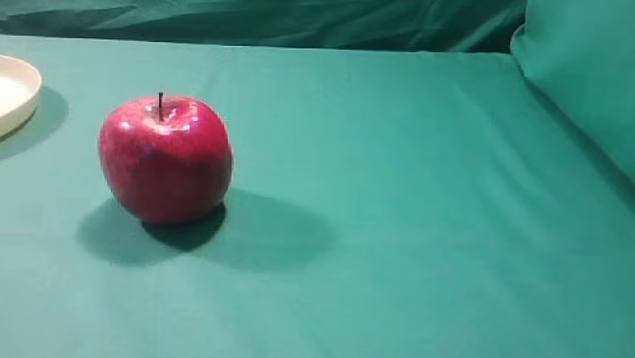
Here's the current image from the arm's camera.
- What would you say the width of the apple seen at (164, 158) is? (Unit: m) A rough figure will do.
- 0.07 metres, roughly.
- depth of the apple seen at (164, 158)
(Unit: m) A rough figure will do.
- The camera is 0.35 metres from the apple seen at (164, 158).
